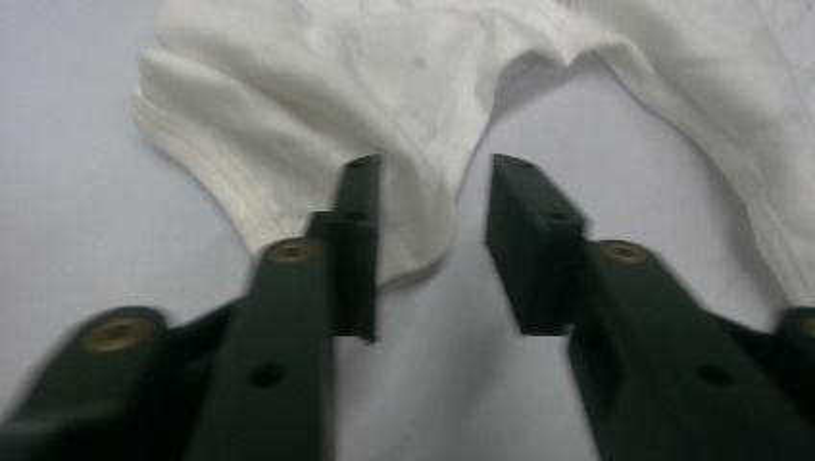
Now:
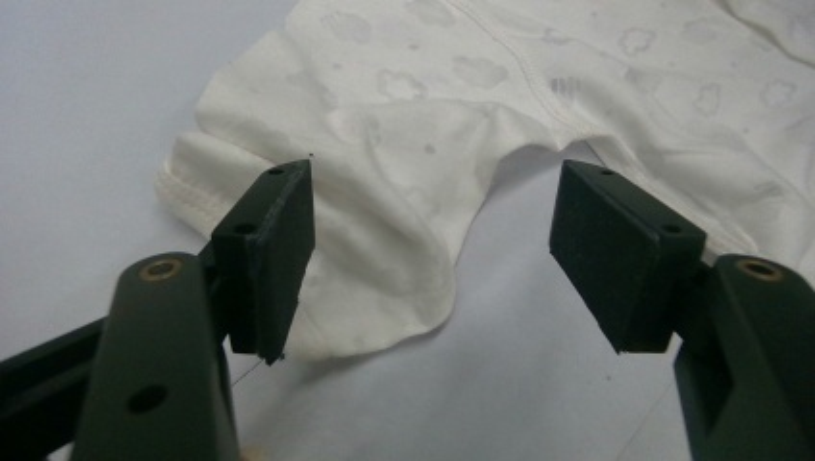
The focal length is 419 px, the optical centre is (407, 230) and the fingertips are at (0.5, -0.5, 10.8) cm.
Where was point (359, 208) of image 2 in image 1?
[343, 130]
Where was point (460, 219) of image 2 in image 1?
[461, 143]
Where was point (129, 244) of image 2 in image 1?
[109, 176]
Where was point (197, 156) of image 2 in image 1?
[164, 77]
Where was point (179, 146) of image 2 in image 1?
[145, 67]
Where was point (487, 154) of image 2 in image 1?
[486, 67]
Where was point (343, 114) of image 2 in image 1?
[320, 26]
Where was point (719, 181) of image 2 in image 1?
[742, 97]
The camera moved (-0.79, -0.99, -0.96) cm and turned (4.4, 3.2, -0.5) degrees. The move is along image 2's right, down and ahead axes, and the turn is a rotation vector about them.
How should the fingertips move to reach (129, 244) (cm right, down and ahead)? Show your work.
Match in image 1: (109, 176)
Lens distortion: small
Without the rotation = (109, 176) rotated by (-4.4, -3.2, 0.5) degrees = (75, 204)
Parallax in x = 75 − 129 = -54 px
Pixels from centre = 75 − 407 = -332 px
Depth = (focal length × move right − pixels from centre × move ahead) ÷ parallax = (419 × (-0.79) − (-332) × (-0.96)) ÷ (-54) = (-331.01 − 318.72) ÷ (-54) = -649.73 ÷ (-54) = 12.0 cm
Right of the camera = (x − centre x) × depth ÷ focal length = (129 − 407) × 12.0 ÷ 419 = -8.0 cm
Down from the camera = (y − centre y) × depth ÷ focal length = (244 − 230) × 12.0 ÷ 419 = 0.4 cm
From the fingertips = (right, down, depth) − fingertips = (-8.0, 0.4, 12.0) − (0.5, -0.5, 10.8) = (-8.5, 0.9, 1.2) cm
Between the fingers? no
